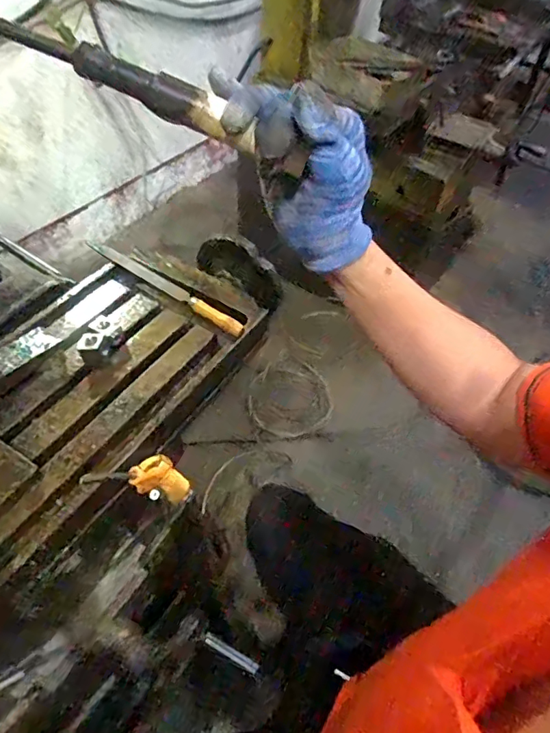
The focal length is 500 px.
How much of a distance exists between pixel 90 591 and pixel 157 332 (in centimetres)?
31.4

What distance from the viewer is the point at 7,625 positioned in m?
0.53

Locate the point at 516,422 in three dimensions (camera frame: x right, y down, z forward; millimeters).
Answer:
(190, 44, 394)

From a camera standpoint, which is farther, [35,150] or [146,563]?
[35,150]

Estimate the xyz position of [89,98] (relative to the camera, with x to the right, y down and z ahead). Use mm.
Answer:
(-641, -924, 1733)

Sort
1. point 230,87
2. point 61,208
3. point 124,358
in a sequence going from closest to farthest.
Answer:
point 230,87 → point 124,358 → point 61,208

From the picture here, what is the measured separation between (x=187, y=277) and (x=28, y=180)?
4.464 ft

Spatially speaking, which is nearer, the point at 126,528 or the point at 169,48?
the point at 126,528

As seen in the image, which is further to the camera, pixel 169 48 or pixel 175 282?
pixel 169 48

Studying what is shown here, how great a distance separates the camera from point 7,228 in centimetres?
177.0

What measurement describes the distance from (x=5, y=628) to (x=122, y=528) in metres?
0.15

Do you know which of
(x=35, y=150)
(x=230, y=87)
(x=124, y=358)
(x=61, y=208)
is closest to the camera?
(x=230, y=87)

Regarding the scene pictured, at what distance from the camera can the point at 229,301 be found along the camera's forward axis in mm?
695

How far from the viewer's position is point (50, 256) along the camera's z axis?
1.95m

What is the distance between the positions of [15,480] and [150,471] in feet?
0.41

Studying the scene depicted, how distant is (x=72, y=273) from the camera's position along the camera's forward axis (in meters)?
2.04

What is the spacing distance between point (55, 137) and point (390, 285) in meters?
1.72

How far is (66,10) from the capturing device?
5.120 feet

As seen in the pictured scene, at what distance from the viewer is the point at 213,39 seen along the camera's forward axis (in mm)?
2064

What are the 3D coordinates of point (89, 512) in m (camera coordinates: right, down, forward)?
(-0.210, 0.165, 0.569)

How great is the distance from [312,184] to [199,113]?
86mm

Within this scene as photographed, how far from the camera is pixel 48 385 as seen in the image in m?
0.57

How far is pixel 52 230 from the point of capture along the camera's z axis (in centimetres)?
191.5
